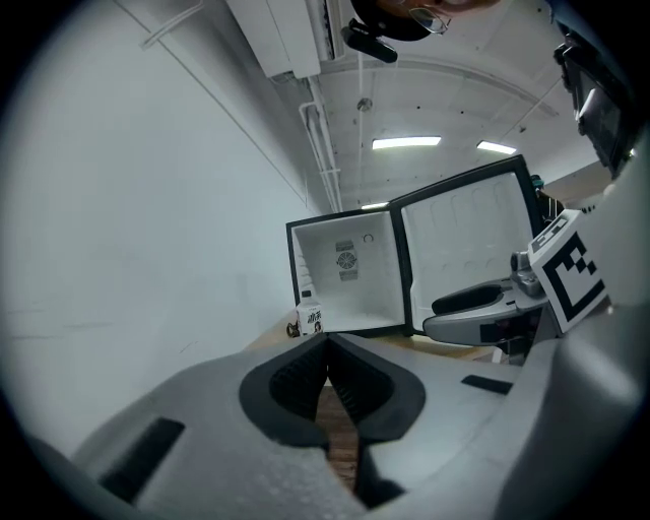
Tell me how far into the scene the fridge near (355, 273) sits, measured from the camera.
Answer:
74.0 centimeters
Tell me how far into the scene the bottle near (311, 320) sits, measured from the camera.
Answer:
44.7 centimeters
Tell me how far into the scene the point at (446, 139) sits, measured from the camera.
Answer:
258.8 centimeters
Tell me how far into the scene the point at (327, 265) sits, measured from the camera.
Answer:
76.4 centimeters
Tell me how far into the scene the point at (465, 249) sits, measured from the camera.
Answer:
31.7 centimeters
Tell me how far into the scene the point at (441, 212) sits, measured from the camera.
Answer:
35.8 centimeters
